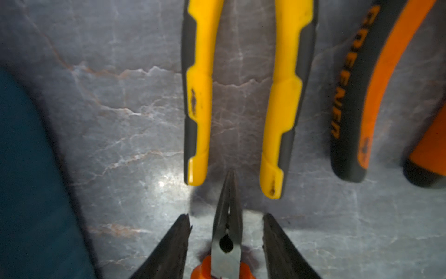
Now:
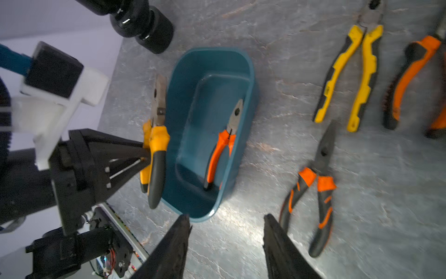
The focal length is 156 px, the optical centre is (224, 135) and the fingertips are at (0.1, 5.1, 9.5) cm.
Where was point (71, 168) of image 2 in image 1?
out of view
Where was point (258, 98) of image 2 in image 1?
[51, 125]
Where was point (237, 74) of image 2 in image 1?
out of view
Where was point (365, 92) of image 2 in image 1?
[290, 97]
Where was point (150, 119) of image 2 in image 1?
out of view
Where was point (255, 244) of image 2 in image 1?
out of view
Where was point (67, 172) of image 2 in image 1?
out of view
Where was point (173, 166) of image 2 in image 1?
out of view
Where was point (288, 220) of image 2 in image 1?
out of view
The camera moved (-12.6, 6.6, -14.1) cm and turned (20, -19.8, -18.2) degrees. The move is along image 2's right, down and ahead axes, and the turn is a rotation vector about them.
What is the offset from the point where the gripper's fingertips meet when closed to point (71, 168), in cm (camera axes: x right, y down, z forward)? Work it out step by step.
In image 1: out of view, so can't triangulate
Depth ≈ 14.4 cm
Right of the camera = (x − centre x) × depth / focal length = (71 − 224) × 14.4 / 156 = -14.1 cm
Down from the camera = (y − centre y) × depth / focal length = (168 − 135) × 14.4 / 156 = 3.0 cm
Offset = (right, down, depth) − fingertips = (-14.1, 3.0, 14.4) − (0.1, 5.1, 9.5) = (-14.2, -2.1, 4.9) cm
Would the fingertips close on that exact spot? no
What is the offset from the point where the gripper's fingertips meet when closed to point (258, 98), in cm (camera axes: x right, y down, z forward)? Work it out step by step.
In image 1: (51, 125)
Lens distortion: small
With the camera's turn undone = (51, 125) rotated by (-20, 19.8, 18.2) degrees = (142, 142)
Disparity in x = 142 − 258 = -116 px
Pixels from centre = 142 − 224 = -82 px
Depth = (focal length × move right − pixels from centre × move ahead) / disparity = (156 × (-12.6) − (-82) × (-14.1)) / (-116) = (-1965.6 − 1156.2) / (-116) = -3121.8 / (-116) = 26.9 cm
Right of the camera ≈ 6.0 cm
Down from the camera ≈ -6.0 cm
Offset = (right, down, depth) − fingertips = (6.0, -6.0, 26.9) − (0.1, 5.1, 9.5) = (5.9, -11.1, 17.4) cm
Would the fingertips close on that exact spot? no
